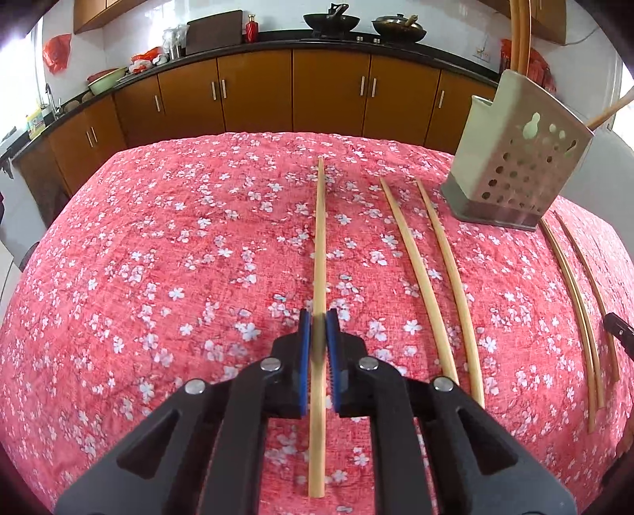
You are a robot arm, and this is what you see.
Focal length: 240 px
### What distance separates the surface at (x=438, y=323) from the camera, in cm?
12.1 centimetres.

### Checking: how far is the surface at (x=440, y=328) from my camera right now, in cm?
I'd say 11.9 centimetres.

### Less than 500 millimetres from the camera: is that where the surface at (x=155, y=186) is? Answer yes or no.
Yes

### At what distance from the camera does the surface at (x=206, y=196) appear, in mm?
191 millimetres.

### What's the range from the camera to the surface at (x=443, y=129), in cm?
Roughly 108.5 centimetres.

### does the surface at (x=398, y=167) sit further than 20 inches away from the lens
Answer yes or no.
No

